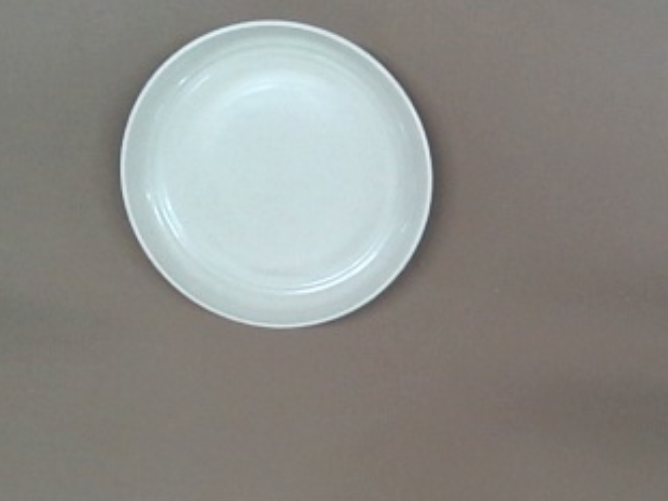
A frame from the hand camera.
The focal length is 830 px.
How far is the spot at [74, 207] from me, looking through this camera? No need to be exact.
584 millimeters
From the camera's point of view, which is nearer: the spot at [563, 33] or the spot at [449, 478]?
The spot at [563, 33]
I want to know how far the spot at [183, 379] is from the camera. No need to be exact.
607 millimeters
Judge whether the spot at [114, 164] lies more than 300 millimeters away from the camera.
Yes
Calculate the distance from the spot at [114, 164] to the spot at [449, 478]. No need to be exact.
324 millimeters
